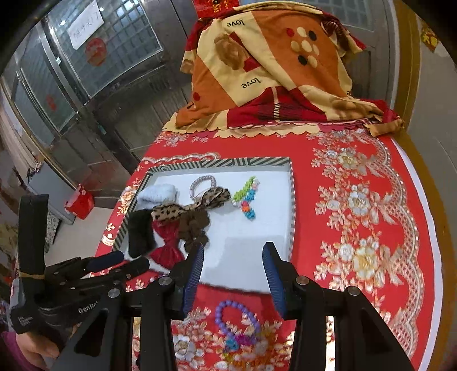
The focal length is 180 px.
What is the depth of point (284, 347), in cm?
16.9
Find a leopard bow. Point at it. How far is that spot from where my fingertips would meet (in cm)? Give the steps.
Where the fingertips would meet: pixel (231, 250), depth ≈ 12.9 cm
Leopard bow: pixel (214, 197), depth ≈ 29.2 cm
Ahead = object depth - fingertip depth = 29.2 - 12.9 = 16.3 cm
Right of the fingertips ≈ -2.7 cm
Down from the fingertips ≈ -4.5 cm
Straight-line distance = sqrt(ahead^2 + right^2 + down^2) = sqrt(16.3^2 + (-2.7)^2 + (-4.5)^2) = 17.1 cm
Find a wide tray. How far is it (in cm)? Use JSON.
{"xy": [232, 264], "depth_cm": 25.5}
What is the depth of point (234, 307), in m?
0.219
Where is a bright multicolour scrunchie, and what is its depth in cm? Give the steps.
Position in the image: (243, 196)
Edge pixels: (233, 195), (253, 198)
Size in pixels = sqrt((253 - 233)^2 + (198 - 195)^2) = 20 px
Actual size ≈ 3.7 cm
Distance from the camera = focal length * actual size / size in pixels = 180 * 3.7 / 20 = 33.3 cm
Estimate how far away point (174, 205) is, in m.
0.291
